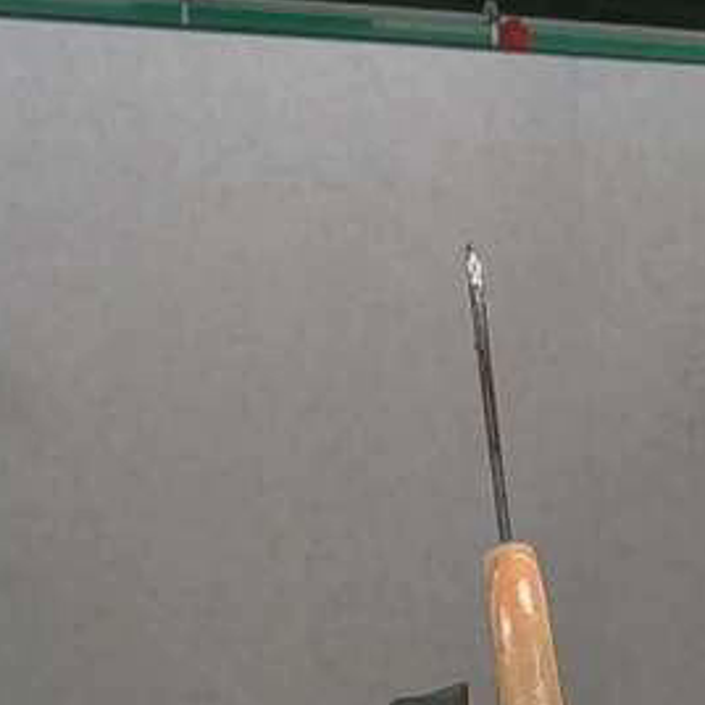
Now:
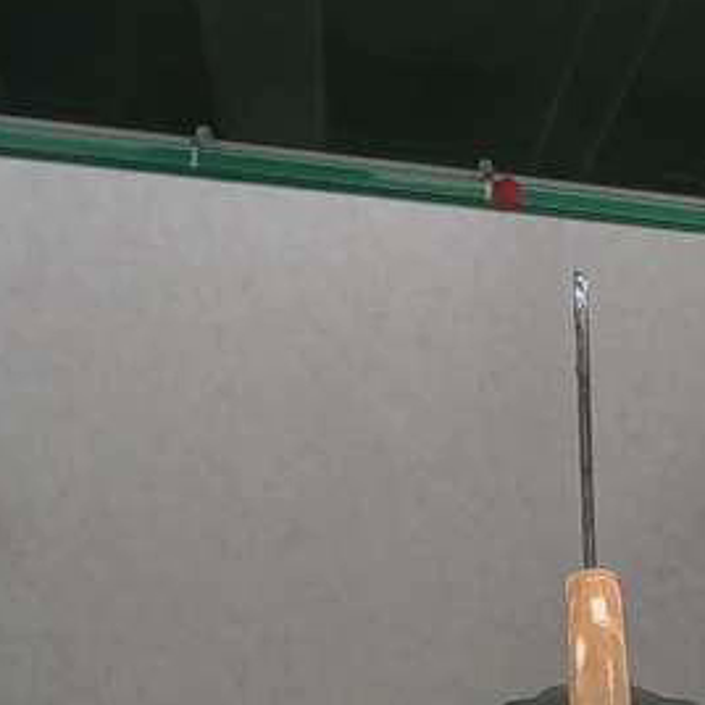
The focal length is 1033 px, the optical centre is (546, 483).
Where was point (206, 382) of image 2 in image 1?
[216, 248]
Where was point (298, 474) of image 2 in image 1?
[317, 340]
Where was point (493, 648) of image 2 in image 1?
[523, 507]
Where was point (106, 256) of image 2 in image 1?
[102, 119]
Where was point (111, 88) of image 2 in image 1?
out of view
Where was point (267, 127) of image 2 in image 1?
out of view
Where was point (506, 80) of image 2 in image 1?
out of view
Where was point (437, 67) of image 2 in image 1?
out of view
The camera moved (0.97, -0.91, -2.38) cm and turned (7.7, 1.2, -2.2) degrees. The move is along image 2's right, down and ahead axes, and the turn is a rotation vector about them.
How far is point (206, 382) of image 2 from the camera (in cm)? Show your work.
Match in image 1: (216, 248)
Lens distortion: small
With the camera's turn undone = (216, 248) rotated by (-7.7, -1.2, 2.2) degrees = (206, 377)
Disparity in y = 377 - 382 = -5 px, too small to triangulate
Depth by eye ≈ 166.6 cm
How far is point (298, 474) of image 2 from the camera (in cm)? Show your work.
Match in image 1: (317, 340)
Lens distortion: small
With the camera's turn undone = (317, 340) rotated by (-7.7, -1.2, 2.2) degrees = (300, 470)
Disparity in y = 470 - 474 = -4 px, too small to triangulate
Depth by eye ≈ 165.5 cm
